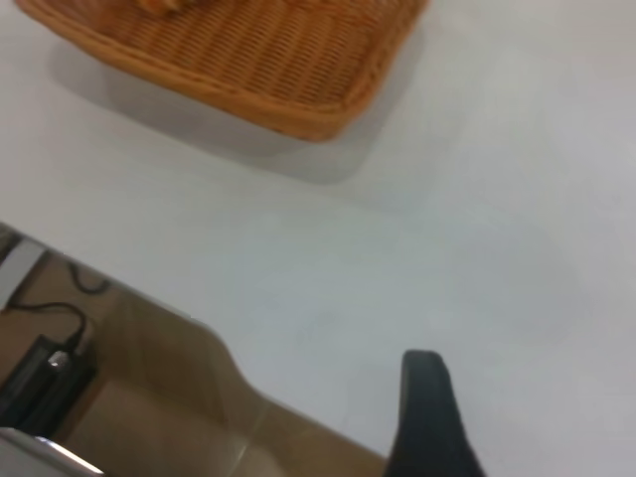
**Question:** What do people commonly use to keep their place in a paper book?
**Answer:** A bookmark.

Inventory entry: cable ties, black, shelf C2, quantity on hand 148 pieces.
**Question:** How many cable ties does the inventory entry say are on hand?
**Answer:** The entry lists 148 cable ties on hand.

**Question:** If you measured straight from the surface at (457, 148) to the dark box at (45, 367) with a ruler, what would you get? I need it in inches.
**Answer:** about 37.5 inches

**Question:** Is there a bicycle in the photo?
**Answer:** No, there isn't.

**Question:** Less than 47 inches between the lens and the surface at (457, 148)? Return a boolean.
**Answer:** true

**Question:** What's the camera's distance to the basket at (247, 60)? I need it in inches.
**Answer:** about 20.5 inches

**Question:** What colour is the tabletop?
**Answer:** The tabletop is white.

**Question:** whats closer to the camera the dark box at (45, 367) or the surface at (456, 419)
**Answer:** the surface at (456, 419)

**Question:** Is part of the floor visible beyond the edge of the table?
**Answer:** Yes, part of the floor can be seen past the table's edge.

